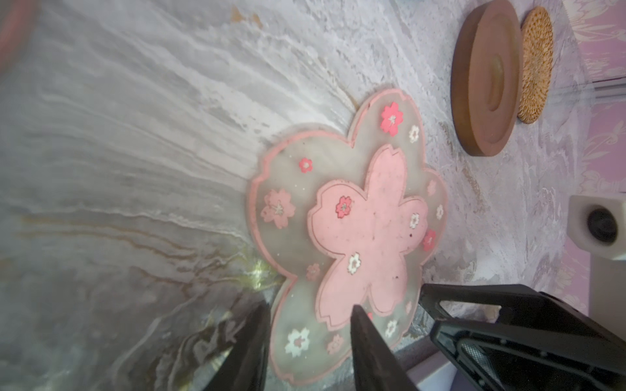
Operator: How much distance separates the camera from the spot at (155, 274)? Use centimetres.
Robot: approximately 7.3 cm
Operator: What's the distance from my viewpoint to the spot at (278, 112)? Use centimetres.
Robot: approximately 8.9 cm
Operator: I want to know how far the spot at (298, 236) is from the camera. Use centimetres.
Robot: approximately 10.1 cm
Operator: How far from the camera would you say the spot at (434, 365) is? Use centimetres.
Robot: approximately 17.2 cm
